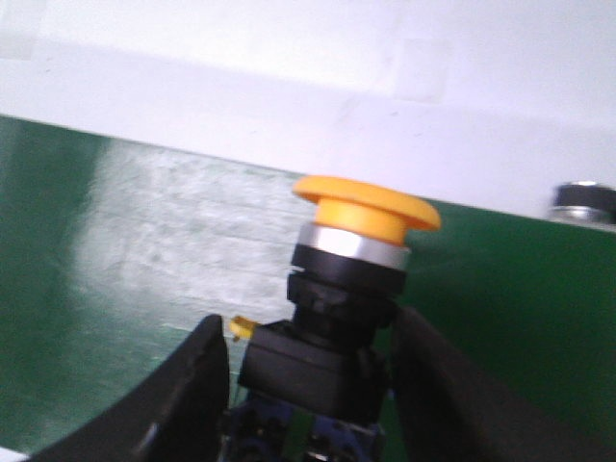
Of point column 238, row 421 and point column 37, row 382, the shallower in depth is point column 238, row 421.
The Euclidean distance from point column 238, row 421 to point column 204, row 284 measures 14.9 cm.
The distance from the camera to point column 204, row 284 comes out to 21.7 cm.
The z-distance from the camera to point column 542, row 390 is 19.3 cm.
